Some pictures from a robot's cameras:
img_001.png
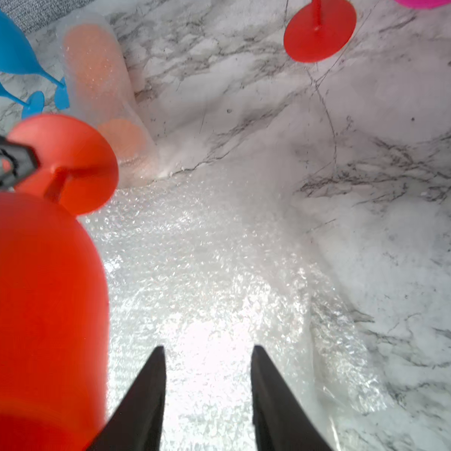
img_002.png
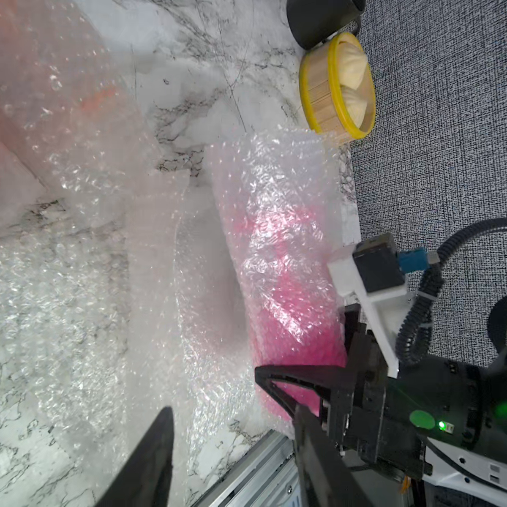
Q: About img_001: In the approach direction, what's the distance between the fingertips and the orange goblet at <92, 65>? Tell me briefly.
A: 330 mm ahead.
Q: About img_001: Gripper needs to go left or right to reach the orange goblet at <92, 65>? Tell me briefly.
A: Left!
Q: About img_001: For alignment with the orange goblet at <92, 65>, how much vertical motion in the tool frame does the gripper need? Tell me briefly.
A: 108 mm up relative to the gripper axis.
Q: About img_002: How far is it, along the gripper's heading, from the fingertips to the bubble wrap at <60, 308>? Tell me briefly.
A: I'd say 121 mm.
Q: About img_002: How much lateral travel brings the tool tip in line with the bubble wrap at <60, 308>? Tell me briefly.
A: About 133 mm to the left.
